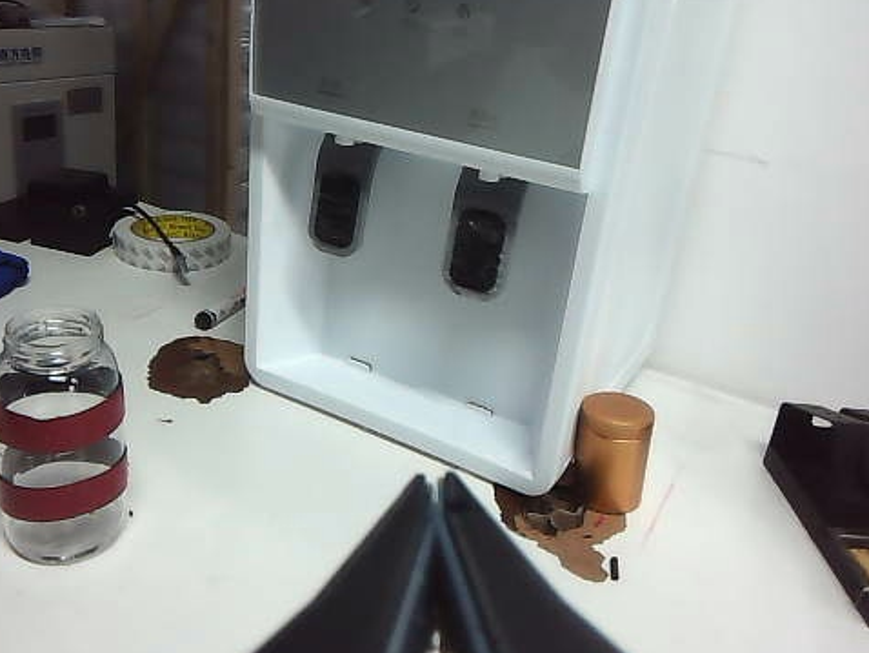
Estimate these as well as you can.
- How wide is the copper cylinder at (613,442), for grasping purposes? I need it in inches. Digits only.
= 1.7
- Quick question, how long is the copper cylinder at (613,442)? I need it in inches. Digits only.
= 3.1
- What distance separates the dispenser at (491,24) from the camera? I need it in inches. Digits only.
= 17.2
